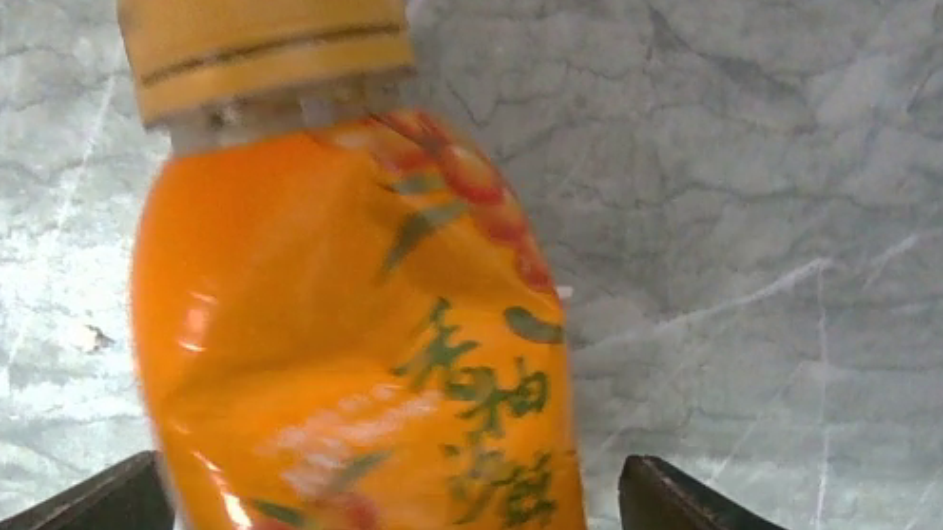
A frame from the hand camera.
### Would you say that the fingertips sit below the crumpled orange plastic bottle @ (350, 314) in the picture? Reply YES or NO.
YES

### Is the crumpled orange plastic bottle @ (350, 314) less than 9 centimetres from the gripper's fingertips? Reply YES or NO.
YES

